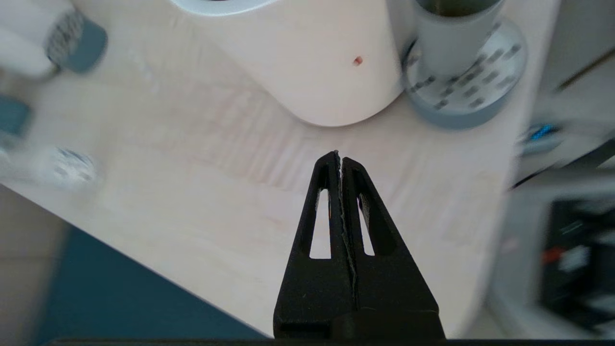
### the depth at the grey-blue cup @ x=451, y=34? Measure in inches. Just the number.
10.2

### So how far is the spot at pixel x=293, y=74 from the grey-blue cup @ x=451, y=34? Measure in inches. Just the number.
5.6

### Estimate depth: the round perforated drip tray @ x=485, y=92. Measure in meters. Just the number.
0.330

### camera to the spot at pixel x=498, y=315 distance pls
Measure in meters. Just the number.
0.709

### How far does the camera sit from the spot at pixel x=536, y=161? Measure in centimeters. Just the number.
94.4

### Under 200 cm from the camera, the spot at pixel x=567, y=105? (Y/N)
Y

